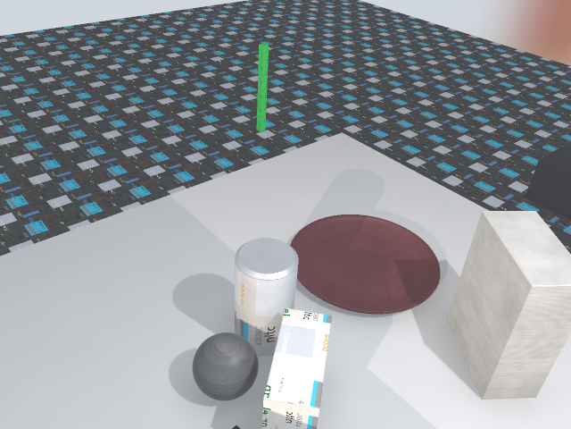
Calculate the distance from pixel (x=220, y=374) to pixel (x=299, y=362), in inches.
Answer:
3.1
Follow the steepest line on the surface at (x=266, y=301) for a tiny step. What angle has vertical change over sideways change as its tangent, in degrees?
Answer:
90
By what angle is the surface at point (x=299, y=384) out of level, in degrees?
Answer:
0
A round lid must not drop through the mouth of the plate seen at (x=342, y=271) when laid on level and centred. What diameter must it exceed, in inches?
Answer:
7.8
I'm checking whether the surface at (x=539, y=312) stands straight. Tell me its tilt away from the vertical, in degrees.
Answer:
0
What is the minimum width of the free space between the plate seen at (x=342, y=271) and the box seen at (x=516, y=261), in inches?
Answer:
1.2
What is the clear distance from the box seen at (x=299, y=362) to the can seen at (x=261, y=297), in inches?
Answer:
0.3
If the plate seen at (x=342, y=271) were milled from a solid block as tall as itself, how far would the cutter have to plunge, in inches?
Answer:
0.5
